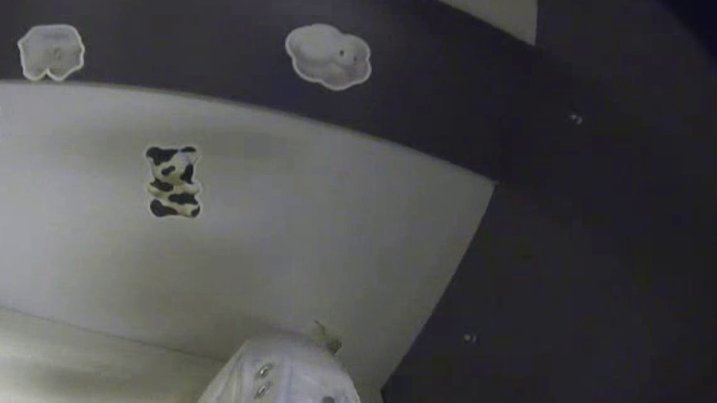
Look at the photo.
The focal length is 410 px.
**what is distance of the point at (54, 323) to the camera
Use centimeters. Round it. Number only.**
22

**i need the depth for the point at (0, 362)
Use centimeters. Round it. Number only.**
16

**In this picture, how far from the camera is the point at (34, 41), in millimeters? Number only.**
174

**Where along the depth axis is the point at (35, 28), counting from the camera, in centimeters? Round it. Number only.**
17

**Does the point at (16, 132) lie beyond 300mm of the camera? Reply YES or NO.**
NO

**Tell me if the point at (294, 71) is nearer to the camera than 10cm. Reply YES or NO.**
NO

